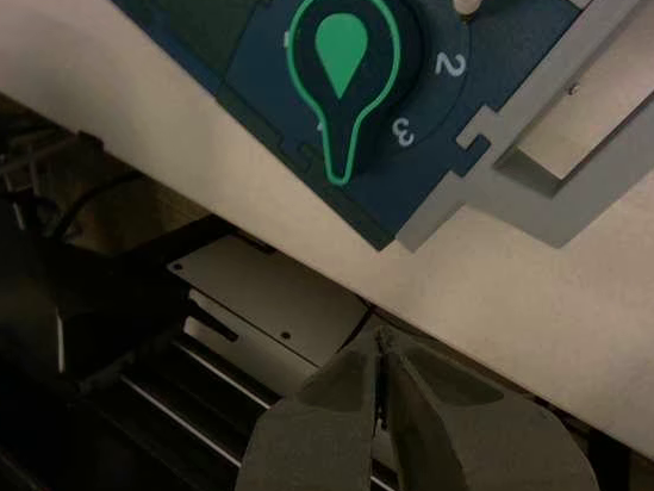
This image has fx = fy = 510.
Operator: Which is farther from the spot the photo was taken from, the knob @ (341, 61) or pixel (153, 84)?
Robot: Pixel (153, 84)
